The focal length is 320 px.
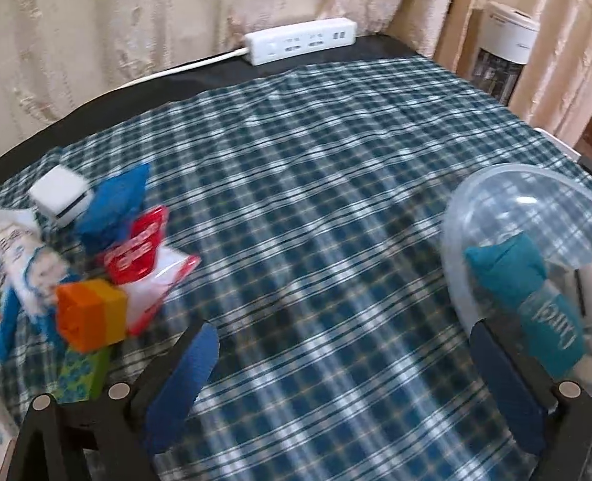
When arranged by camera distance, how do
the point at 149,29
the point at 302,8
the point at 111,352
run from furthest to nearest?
the point at 302,8 > the point at 149,29 > the point at 111,352

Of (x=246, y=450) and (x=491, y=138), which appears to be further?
(x=491, y=138)

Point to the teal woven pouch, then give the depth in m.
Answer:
(528, 290), 0.150 m

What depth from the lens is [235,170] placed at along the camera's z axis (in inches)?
11.04

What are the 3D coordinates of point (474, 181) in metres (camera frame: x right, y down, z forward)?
(0.138, -0.046, 0.222)

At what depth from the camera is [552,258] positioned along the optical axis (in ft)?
0.70

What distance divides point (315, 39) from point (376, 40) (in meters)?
0.13

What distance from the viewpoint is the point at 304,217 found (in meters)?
0.24

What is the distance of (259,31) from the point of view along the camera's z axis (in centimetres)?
40.0

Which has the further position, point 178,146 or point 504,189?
point 178,146

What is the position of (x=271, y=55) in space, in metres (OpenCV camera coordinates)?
(-0.044, -0.266, 0.415)

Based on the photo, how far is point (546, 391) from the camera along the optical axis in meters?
0.06

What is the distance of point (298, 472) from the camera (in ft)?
0.47

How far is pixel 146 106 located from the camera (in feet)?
1.18

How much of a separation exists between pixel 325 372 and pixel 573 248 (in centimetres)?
24.9

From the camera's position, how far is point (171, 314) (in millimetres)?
202

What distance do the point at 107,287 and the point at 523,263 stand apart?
0.26m

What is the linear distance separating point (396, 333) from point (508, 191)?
0.17 metres
